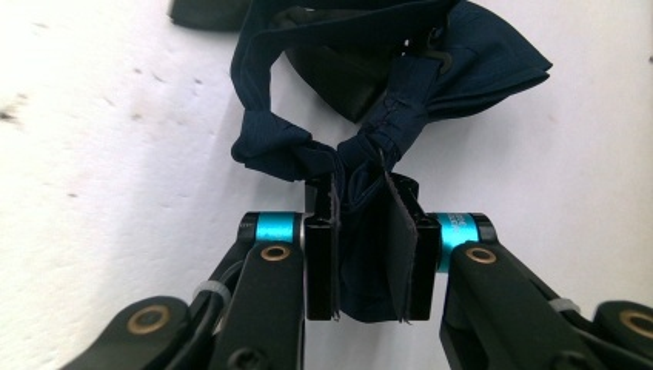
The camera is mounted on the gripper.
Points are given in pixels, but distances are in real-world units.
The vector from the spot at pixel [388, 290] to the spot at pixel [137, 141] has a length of 0.108 m.
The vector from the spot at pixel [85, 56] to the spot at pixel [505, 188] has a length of 0.178 m.
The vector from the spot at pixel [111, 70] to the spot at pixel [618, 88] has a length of 0.216 m.
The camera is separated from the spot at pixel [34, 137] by 0.127 m.
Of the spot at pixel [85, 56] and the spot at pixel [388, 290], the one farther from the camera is the spot at pixel [85, 56].
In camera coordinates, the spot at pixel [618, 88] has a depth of 0.145 m.
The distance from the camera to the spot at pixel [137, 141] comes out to 0.128 m.
